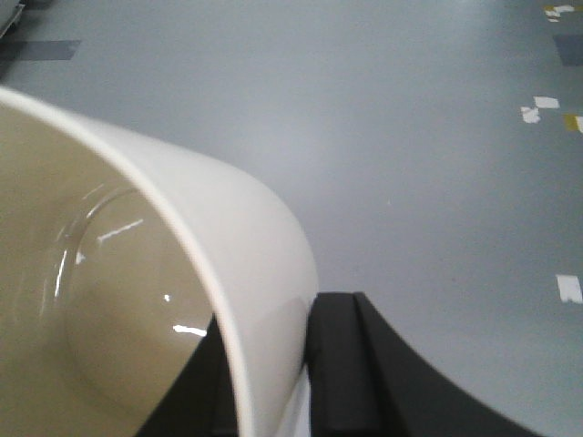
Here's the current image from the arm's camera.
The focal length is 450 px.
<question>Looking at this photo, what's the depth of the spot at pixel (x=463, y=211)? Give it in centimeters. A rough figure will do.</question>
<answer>The depth is 136 centimeters.</answer>
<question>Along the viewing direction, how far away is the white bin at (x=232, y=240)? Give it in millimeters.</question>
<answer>Approximately 92 millimeters.</answer>
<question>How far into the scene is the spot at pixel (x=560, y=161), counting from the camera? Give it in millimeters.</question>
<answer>It's roughly 1209 millimeters from the lens.</answer>
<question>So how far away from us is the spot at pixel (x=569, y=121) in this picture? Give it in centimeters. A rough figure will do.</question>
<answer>Roughly 126 centimeters from the viewpoint.</answer>
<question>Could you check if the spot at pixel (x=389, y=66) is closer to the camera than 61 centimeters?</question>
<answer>No.</answer>
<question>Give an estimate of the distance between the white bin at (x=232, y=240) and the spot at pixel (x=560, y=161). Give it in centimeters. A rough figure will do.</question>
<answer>It comes to 134 centimeters.</answer>
